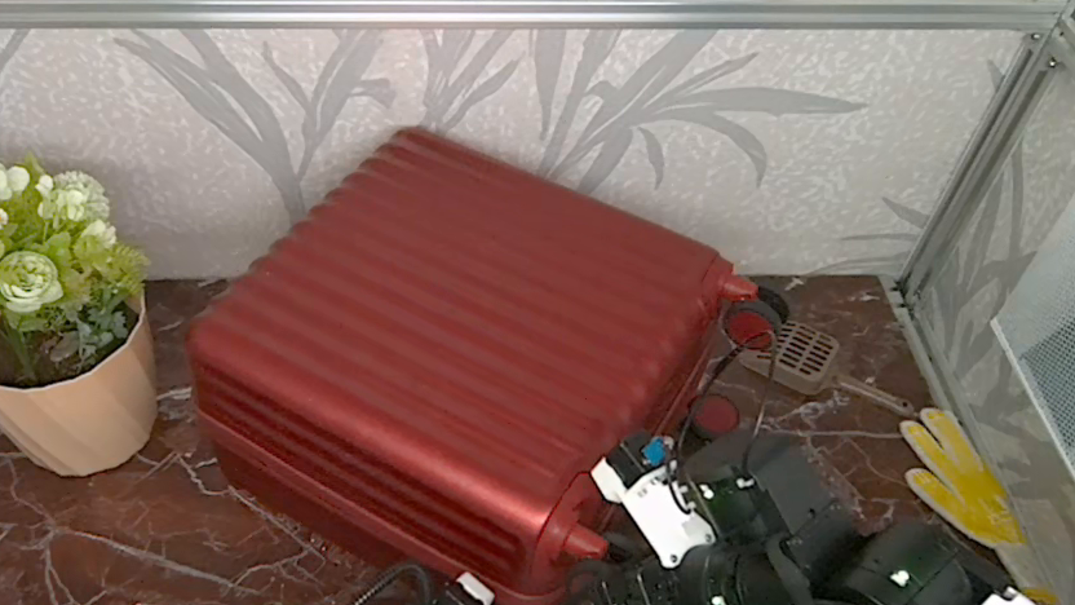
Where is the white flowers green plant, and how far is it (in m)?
(62, 282), 0.872 m
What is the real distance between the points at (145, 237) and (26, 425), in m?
0.359
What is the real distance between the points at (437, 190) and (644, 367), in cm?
29.9
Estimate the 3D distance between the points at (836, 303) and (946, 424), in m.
0.205
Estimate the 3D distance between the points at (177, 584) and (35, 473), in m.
0.217
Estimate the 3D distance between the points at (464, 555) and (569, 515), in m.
0.104
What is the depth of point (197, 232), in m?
1.213
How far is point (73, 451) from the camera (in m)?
0.987
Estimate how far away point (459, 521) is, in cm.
77.8
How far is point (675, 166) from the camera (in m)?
1.147
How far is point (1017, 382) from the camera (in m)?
0.880
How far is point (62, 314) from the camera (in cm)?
95.1
